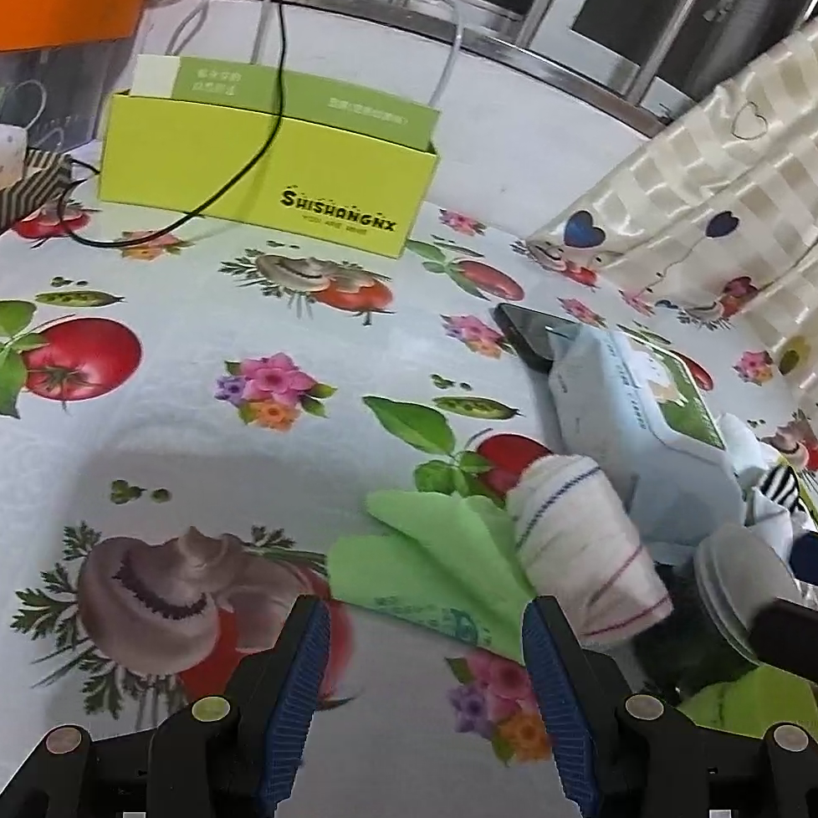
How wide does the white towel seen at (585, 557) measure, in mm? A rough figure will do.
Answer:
46 millimeters
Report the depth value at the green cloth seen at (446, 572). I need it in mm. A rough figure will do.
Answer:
199 millimeters
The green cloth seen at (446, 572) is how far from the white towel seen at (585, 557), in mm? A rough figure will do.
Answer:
54 millimeters
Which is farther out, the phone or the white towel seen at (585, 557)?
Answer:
the phone
